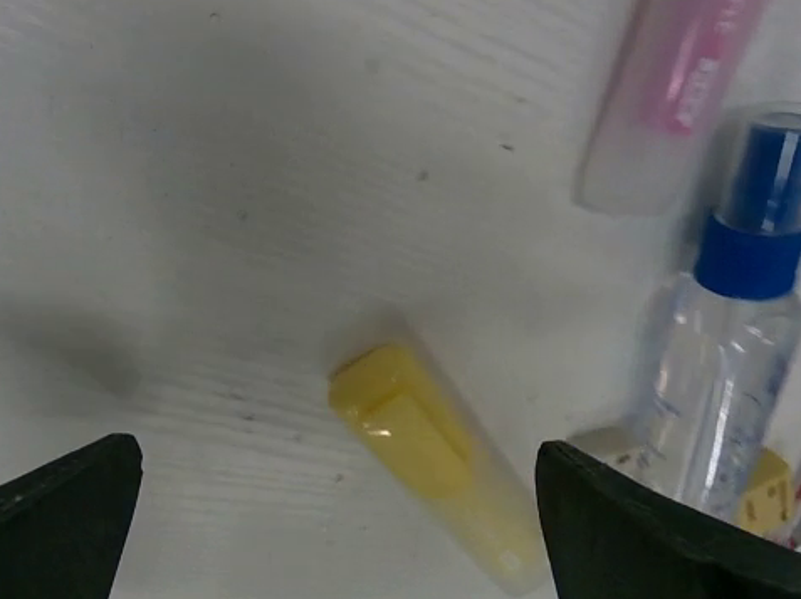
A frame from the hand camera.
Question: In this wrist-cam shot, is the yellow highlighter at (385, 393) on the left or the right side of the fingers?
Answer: right

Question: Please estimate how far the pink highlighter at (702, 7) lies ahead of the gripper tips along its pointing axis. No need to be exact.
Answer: 2 in

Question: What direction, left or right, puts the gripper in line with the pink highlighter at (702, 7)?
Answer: right

